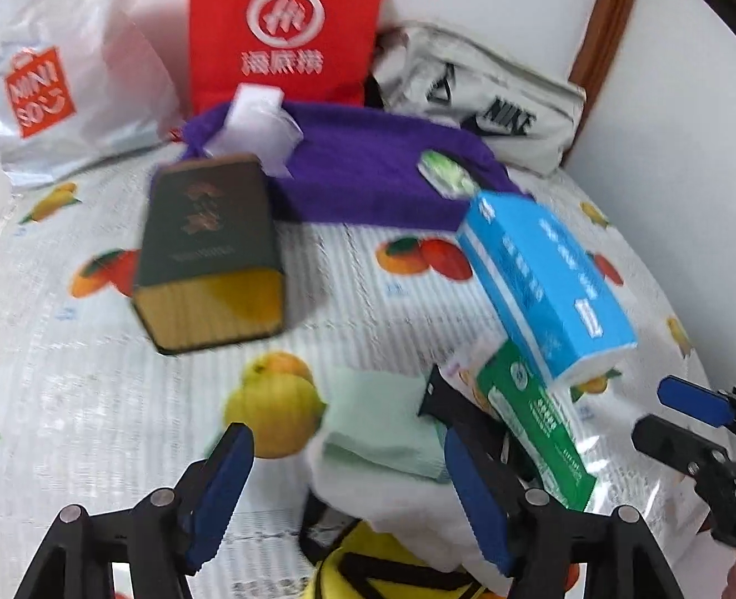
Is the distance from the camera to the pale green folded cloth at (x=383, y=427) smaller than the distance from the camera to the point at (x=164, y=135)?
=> yep
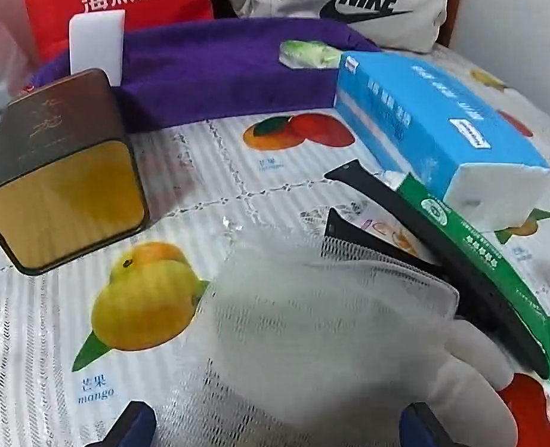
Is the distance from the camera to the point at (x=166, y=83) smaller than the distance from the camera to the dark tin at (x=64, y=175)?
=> nope
